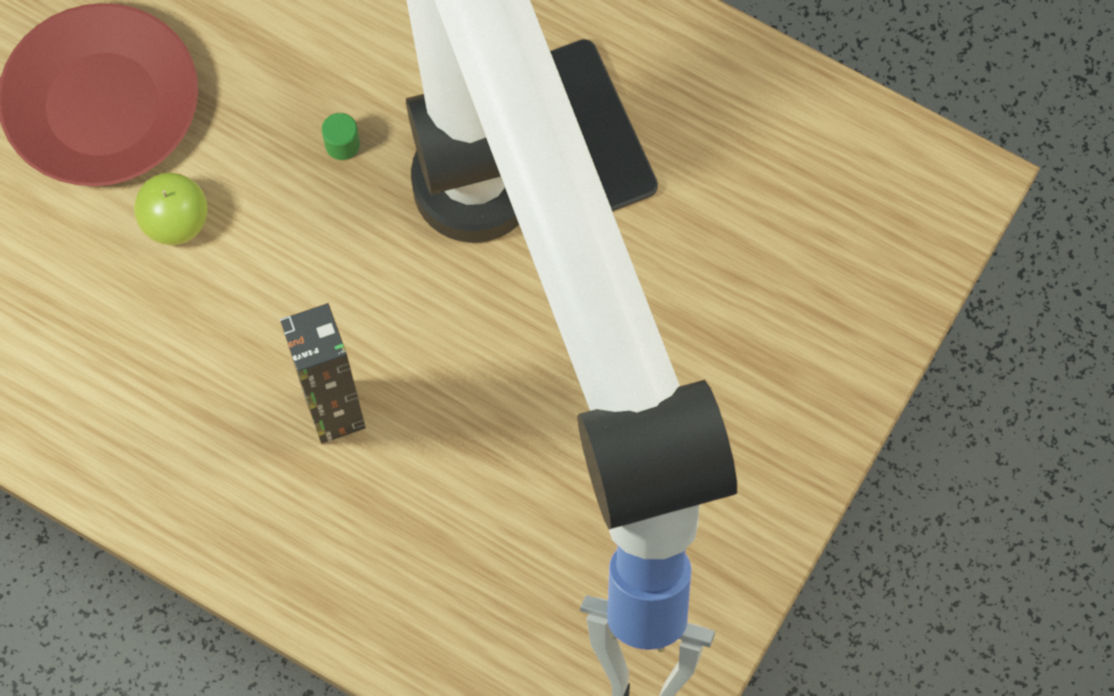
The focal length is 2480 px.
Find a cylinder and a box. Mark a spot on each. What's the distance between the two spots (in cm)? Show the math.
Cylinder: at (340, 136), depth ≈ 205.6 cm
Box: at (324, 372), depth ≈ 184.9 cm
Difference across the image ≈ 19.5 cm
Depth difference = 205.6 - 184.9 = 20.7 cm
Straight-line distance = √(difference across the image² + depth difference²) = √(19.5² + 20.7²) = 28.4 cm
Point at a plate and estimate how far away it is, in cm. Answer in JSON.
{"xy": [97, 94], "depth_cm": 210.1}
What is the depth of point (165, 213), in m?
2.014
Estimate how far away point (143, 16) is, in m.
2.102
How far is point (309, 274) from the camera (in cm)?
205.3
